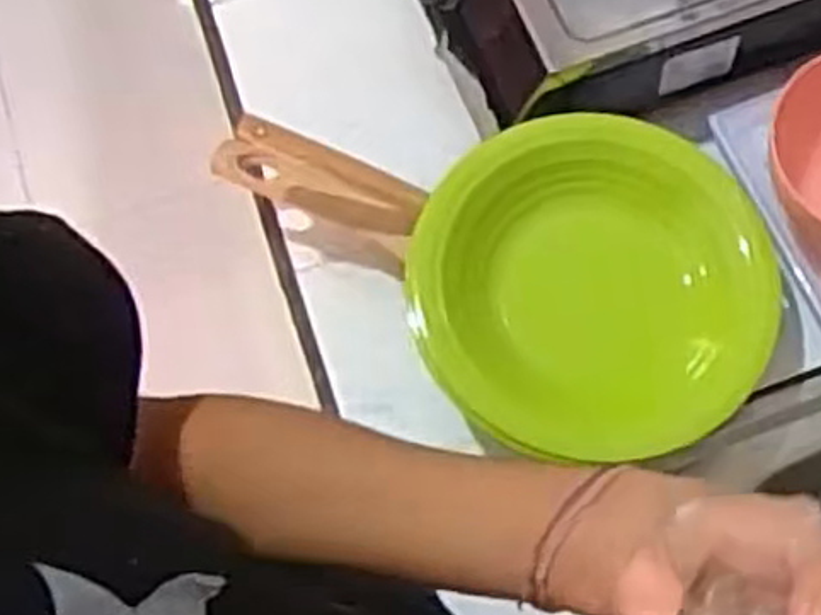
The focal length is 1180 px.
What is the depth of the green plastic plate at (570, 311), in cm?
77.0
